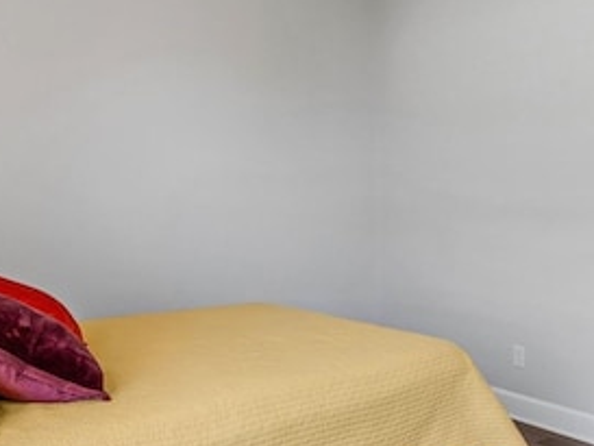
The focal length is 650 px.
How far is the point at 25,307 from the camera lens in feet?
6.31

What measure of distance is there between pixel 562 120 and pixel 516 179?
405mm

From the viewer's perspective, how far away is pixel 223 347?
2.33 metres

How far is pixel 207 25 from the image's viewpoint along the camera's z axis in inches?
144

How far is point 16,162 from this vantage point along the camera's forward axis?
10.4ft

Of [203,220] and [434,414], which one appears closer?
[434,414]

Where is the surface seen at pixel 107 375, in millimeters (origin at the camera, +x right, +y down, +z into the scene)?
(-546, 452, 2074)

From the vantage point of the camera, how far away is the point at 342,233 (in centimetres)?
422

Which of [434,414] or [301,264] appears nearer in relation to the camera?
[434,414]

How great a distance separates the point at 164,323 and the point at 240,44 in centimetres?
171

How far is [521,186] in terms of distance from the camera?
3.28m

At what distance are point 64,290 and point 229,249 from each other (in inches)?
34.6

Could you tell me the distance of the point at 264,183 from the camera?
3.89 meters

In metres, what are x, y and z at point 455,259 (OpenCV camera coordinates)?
(0.94, 0.22, 3.71)

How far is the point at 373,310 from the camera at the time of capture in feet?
14.2

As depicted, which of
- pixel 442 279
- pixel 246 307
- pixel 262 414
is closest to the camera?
pixel 262 414

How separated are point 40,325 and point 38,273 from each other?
1425mm

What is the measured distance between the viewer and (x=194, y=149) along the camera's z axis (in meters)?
3.65

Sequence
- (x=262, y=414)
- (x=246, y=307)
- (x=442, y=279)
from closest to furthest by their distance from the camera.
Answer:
(x=262, y=414) → (x=246, y=307) → (x=442, y=279)

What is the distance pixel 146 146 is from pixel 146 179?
167 millimetres

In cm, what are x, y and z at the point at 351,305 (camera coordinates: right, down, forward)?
(37, 54, 427)

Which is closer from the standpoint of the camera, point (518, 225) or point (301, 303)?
point (518, 225)

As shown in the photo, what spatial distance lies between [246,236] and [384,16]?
1.71m
